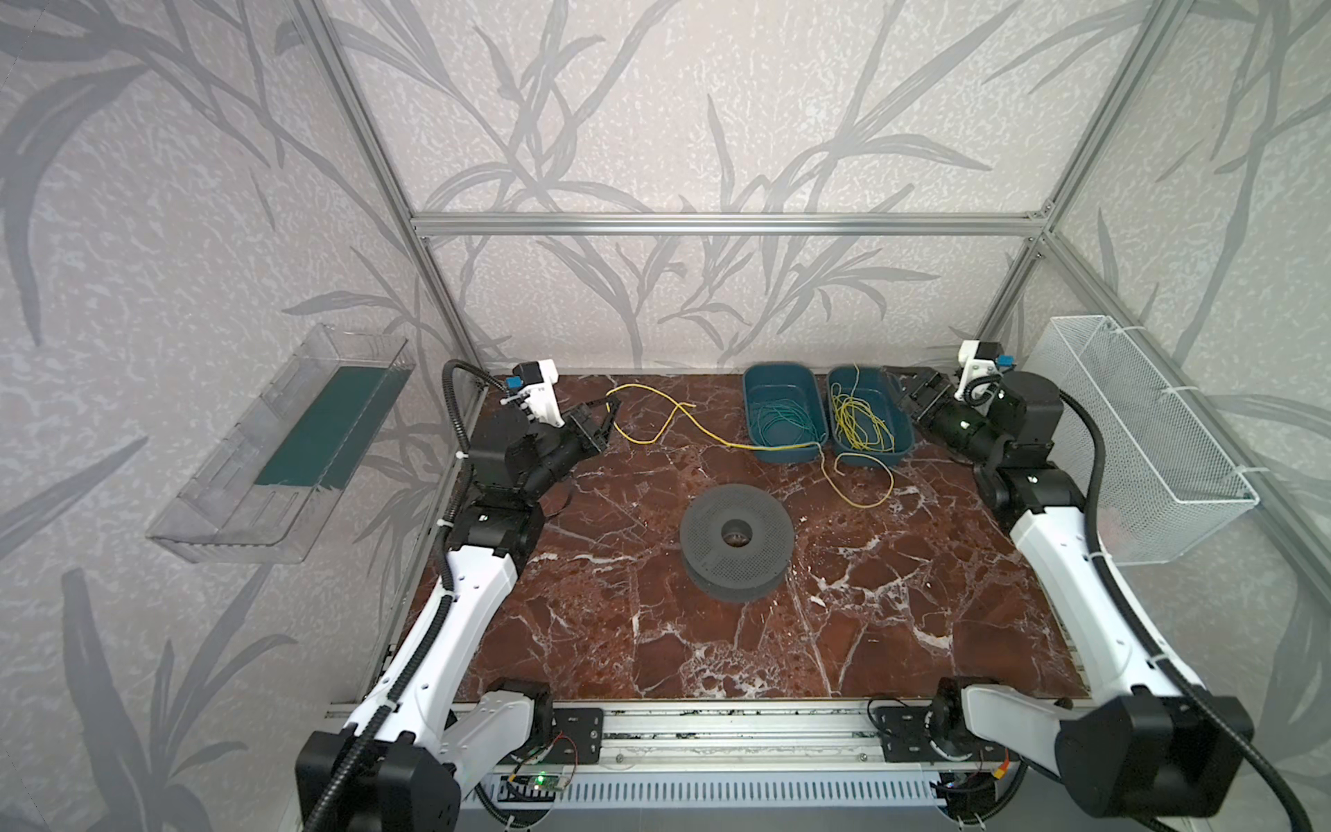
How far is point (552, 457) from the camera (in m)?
0.623
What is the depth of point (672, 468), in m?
1.066
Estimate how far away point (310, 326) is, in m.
0.748
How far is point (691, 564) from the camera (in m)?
0.858
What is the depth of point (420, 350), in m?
1.043
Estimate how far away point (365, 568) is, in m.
0.868
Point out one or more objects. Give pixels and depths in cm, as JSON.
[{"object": "dark grey foam spool", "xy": [746, 552], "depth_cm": 87.3}, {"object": "aluminium frame", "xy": [464, 333], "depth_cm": 115.7}]
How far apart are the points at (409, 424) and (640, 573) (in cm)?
54.2
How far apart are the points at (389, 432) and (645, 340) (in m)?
0.560
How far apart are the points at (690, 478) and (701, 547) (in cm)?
19.8
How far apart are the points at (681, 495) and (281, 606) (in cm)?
63.4
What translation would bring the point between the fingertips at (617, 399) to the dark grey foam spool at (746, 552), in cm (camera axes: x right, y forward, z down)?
19.7, 14.4, 25.8
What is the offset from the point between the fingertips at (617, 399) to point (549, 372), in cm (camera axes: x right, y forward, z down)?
-7.7, -6.7, -3.2
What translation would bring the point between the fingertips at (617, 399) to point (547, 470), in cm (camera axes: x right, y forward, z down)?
-6.7, -11.1, 9.0
